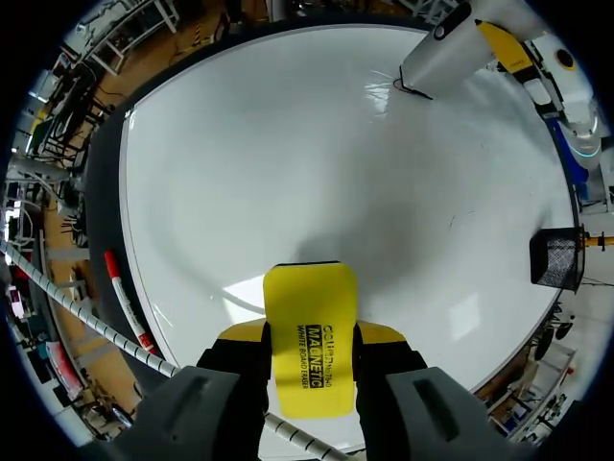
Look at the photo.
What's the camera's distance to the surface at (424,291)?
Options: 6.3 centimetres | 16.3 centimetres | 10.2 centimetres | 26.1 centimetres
16.3 centimetres
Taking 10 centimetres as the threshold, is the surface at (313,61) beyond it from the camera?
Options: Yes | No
Yes
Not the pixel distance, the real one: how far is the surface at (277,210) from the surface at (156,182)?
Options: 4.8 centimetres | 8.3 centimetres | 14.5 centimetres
14.5 centimetres
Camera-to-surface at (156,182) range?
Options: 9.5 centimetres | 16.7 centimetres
16.7 centimetres
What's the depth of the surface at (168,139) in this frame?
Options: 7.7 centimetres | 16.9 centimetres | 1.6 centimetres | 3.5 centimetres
16.9 centimetres
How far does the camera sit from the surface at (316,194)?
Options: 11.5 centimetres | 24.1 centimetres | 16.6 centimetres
16.6 centimetres
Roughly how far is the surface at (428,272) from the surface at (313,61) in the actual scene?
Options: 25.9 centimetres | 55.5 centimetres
25.9 centimetres
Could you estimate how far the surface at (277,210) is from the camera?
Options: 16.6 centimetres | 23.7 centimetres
16.6 centimetres
